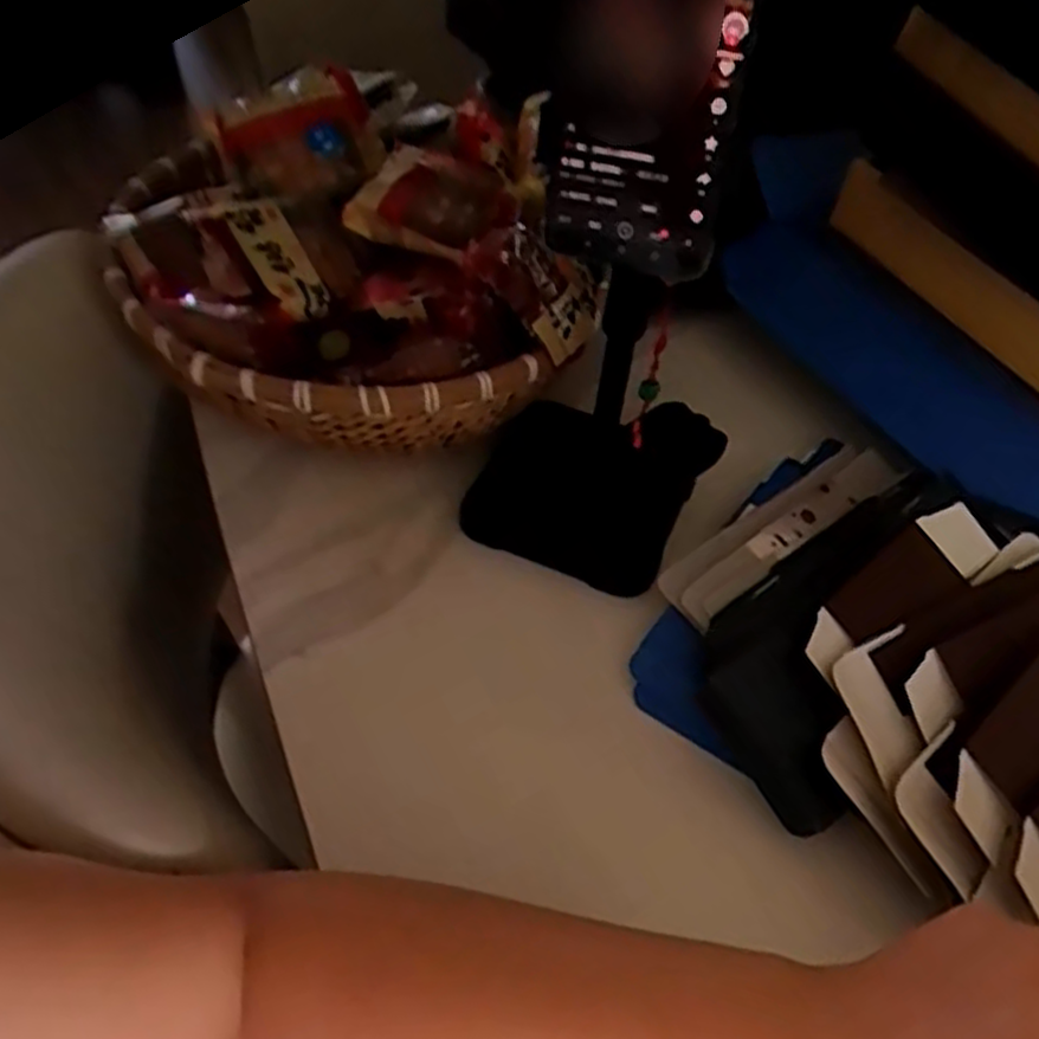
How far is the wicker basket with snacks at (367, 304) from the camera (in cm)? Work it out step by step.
Edges: (103, 276), (594, 276)
True size: about 31.7 cm
Size in pixels = 594 - 103 = 491 px
Focal length: about 850 px
Distance = focal length * true size / size in pixels = 850 * 31.7 / 491 = 54.9 cm
